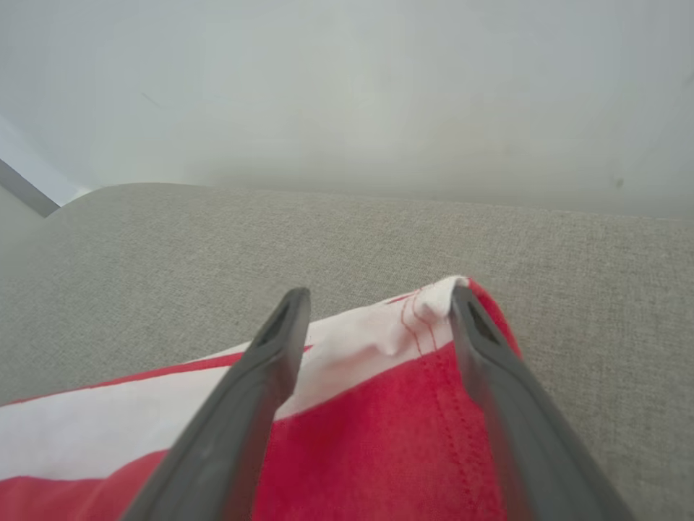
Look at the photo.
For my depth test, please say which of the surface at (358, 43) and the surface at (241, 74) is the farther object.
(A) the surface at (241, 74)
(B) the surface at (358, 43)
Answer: A
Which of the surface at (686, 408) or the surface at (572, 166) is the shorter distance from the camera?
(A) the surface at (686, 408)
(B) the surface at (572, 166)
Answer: A
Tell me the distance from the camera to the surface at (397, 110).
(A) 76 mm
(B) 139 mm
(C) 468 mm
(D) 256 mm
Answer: D
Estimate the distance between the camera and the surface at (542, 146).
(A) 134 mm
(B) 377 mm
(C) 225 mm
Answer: C
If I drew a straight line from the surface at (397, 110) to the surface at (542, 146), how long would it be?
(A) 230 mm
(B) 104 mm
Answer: B
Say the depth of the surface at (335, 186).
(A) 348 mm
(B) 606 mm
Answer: A
